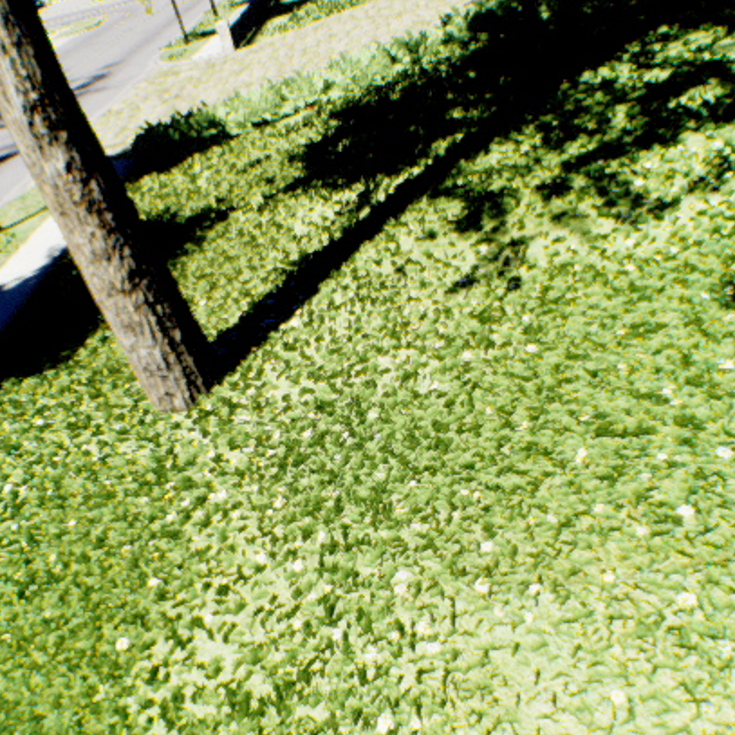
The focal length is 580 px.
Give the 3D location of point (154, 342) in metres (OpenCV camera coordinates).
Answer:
(-2.00, -0.20, 5.46)

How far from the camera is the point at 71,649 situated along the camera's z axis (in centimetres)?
391

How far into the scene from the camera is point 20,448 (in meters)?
6.34

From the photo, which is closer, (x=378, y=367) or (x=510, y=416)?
(x=510, y=416)

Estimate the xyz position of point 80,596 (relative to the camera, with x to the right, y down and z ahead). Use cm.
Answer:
(-225, 181, 427)

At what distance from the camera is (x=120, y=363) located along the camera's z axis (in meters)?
7.04

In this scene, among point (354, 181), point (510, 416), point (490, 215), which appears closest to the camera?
point (510, 416)

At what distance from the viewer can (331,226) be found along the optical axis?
26.4 ft

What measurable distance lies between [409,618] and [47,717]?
2.54 meters

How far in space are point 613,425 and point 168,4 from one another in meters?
45.5

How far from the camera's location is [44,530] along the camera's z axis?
5048 mm

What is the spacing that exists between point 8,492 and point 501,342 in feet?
16.6

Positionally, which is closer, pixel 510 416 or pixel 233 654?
pixel 233 654

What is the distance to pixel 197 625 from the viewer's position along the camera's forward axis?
378 cm

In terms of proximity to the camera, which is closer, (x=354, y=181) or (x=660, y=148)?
(x=660, y=148)

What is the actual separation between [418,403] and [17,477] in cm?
428

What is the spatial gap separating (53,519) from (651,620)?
16.2 ft

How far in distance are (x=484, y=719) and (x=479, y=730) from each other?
0.08 meters

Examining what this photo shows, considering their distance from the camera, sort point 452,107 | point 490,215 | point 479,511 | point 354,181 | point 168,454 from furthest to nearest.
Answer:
1. point 452,107
2. point 354,181
3. point 490,215
4. point 168,454
5. point 479,511

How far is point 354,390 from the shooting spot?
521cm

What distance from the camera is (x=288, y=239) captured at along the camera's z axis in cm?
819

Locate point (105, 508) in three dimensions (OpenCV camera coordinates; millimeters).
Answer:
(-2361, 1290, 5033)

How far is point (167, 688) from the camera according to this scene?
3.50m
